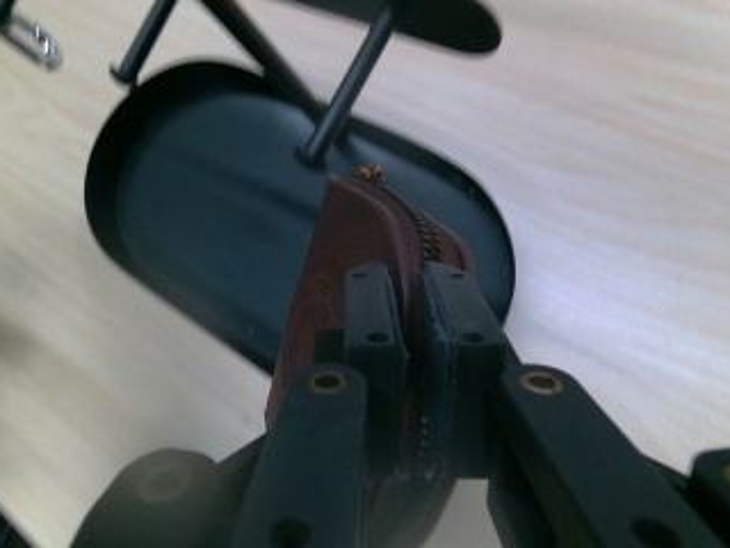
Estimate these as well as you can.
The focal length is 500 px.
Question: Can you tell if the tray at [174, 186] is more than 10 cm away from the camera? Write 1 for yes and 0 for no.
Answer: 1

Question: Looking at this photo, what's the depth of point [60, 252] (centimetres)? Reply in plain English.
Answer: It's roughly 36.6 cm from the lens.

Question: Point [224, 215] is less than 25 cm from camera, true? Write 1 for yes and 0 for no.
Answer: 0

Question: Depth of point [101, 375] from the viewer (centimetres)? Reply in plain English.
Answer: That's 33.4 cm.

